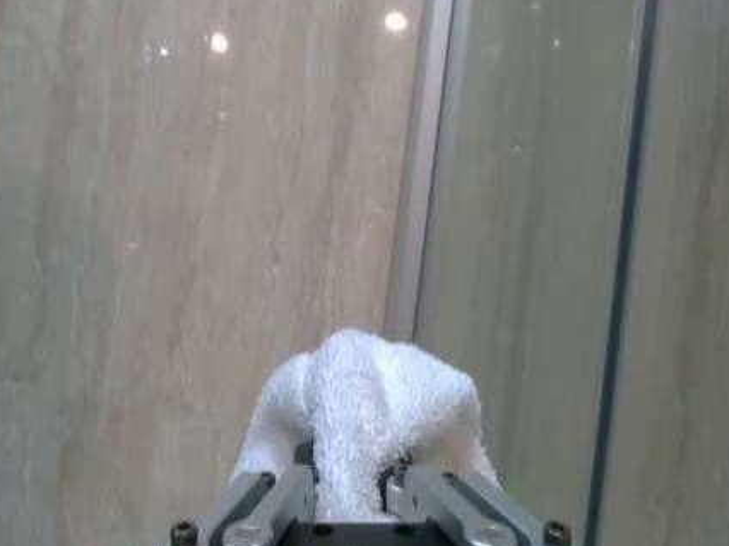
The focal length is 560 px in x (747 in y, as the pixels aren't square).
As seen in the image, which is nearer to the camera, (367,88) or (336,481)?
(336,481)

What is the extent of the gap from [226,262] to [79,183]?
197mm

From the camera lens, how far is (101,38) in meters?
0.670

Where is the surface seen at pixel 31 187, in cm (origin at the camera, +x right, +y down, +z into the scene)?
(-41.3, -8.0, 65.1)

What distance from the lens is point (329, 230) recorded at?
0.726m

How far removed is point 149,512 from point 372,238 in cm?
38.7

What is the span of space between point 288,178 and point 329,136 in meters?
0.069

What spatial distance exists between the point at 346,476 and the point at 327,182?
579 mm

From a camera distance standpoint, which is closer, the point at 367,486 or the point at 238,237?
the point at 367,486

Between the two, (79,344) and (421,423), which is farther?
(79,344)

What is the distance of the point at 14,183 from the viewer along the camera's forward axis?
647mm

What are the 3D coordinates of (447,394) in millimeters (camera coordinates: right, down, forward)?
(28, 31, 192)

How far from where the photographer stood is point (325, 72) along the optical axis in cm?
72.9

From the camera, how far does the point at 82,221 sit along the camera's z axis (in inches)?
26.11

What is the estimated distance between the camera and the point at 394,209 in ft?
2.444

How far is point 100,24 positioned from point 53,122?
0.109 m

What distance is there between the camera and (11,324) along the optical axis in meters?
0.644

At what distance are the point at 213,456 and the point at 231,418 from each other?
1.71 inches

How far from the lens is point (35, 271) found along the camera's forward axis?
2.134ft

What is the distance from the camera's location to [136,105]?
67.8 cm

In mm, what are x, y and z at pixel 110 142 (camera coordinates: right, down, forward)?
(-321, -124, 671)
